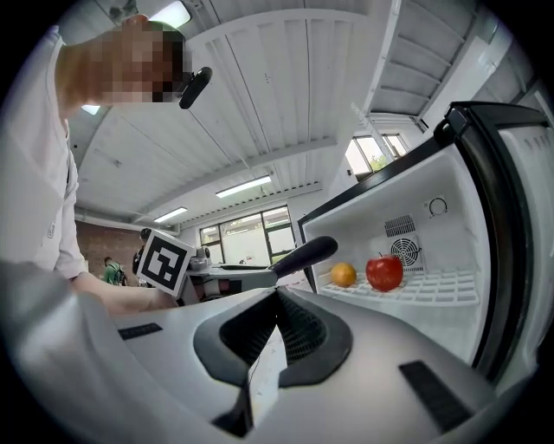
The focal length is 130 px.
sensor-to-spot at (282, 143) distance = 2.07m
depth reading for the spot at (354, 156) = 3.98m
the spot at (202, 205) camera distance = 3.54m
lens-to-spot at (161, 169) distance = 1.79m
